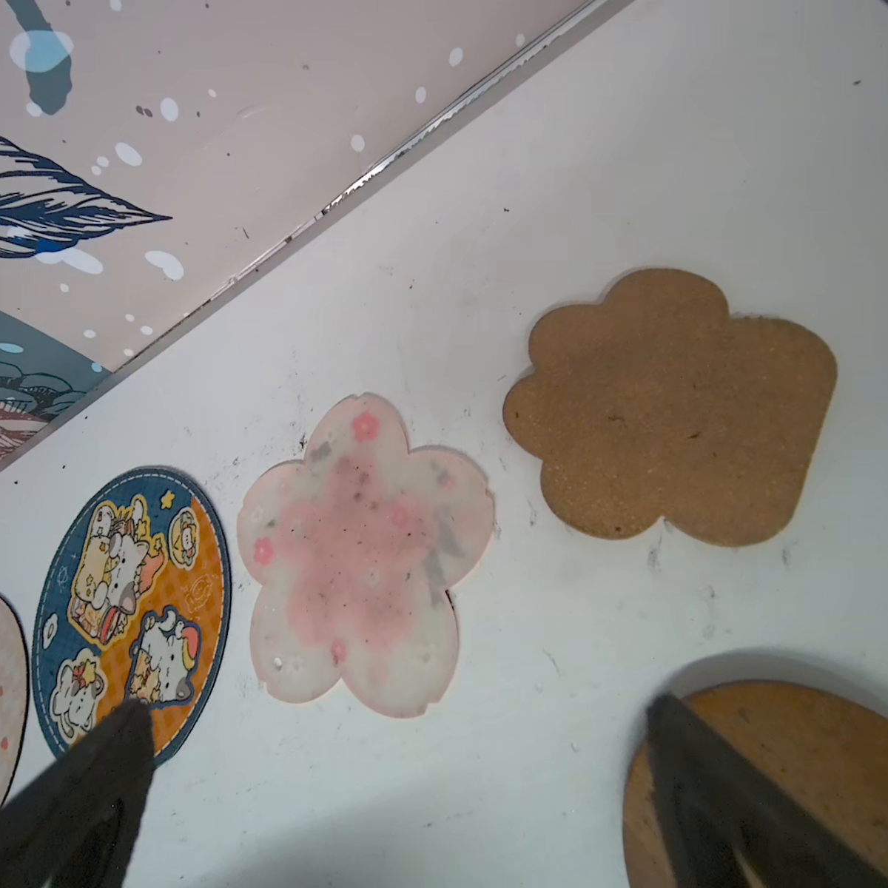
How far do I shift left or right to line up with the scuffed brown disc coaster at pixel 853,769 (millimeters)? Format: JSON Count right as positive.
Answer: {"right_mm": 146}
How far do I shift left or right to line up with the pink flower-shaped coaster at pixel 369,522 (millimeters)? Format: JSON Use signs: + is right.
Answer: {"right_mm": -17}
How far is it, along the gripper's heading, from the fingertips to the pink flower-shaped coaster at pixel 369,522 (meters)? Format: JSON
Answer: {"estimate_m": 0.157}
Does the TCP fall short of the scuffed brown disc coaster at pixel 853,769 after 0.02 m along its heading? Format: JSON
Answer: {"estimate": true}
